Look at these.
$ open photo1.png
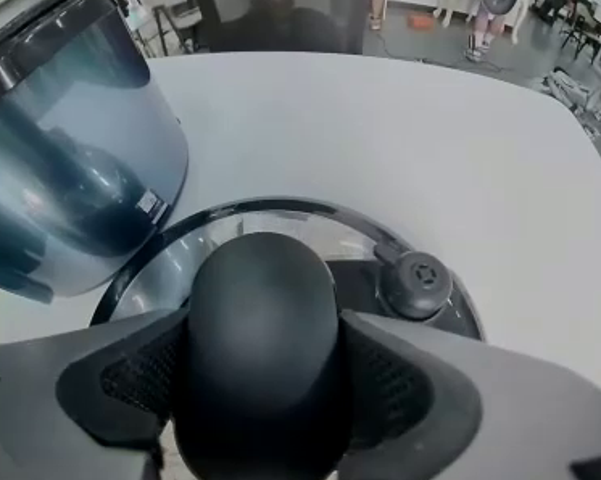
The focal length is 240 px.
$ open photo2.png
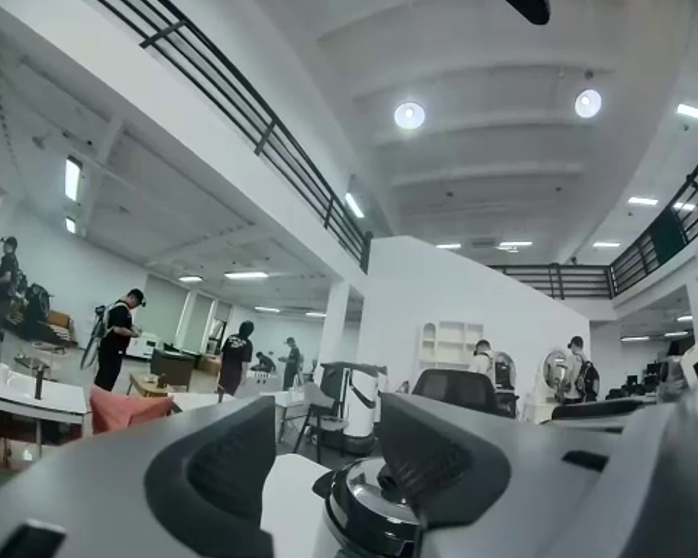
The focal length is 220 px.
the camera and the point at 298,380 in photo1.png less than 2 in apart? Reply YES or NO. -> NO.
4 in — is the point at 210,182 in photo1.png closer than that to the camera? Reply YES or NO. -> NO.
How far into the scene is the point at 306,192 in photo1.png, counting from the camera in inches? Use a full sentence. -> The estimated depth of the point at 306,192 in photo1.png from the camera is 8.3 in.
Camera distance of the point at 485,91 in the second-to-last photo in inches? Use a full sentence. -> The z-distance from the camera to the point at 485,91 in the second-to-last photo is 10.5 in.
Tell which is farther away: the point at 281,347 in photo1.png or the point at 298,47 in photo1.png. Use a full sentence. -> Between the point at 281,347 in photo1.png and the point at 298,47 in photo1.png, the more distant from the lens is the point at 298,47 in photo1.png.
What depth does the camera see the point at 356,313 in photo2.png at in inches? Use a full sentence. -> The camera is separated from the point at 356,313 in photo2.png by 224.8 in.
